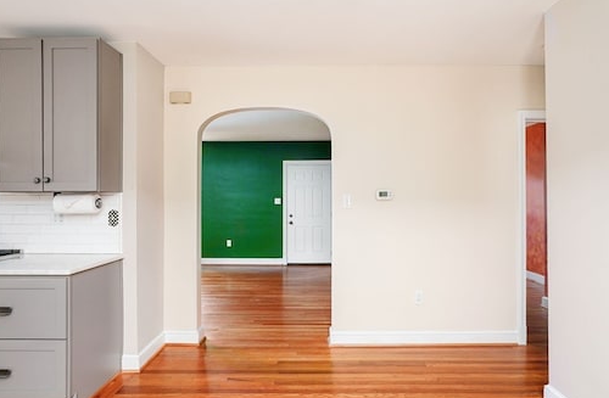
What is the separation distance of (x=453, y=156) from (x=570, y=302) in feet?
5.23

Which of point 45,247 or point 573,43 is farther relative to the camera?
point 45,247

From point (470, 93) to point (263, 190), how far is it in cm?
513

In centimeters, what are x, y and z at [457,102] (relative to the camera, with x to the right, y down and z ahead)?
(129, -81, 349)

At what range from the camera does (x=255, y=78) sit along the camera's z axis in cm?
358

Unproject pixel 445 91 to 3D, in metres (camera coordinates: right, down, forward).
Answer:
(1.19, -0.90, 3.49)

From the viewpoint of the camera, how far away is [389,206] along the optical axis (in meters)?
3.51

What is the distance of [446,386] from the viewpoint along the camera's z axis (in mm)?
2650

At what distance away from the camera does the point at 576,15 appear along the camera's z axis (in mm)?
2170

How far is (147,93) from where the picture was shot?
3265 mm

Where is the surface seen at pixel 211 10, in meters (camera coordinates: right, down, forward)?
(-0.55, -1.13, 2.53)

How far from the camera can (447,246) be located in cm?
347

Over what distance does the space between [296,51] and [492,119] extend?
1.73m

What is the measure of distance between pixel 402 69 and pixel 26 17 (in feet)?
8.82

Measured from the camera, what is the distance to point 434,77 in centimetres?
350

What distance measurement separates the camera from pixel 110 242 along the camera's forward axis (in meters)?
3.03

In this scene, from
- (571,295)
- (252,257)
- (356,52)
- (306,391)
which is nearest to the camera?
(571,295)

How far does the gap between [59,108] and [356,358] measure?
8.93 feet

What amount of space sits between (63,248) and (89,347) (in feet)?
2.75

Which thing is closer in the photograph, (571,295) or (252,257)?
(571,295)

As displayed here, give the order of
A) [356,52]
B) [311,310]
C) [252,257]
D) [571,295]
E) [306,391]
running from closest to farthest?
[571,295]
[306,391]
[356,52]
[311,310]
[252,257]

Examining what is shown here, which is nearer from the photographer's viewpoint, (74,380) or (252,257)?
(74,380)

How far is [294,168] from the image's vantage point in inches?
319
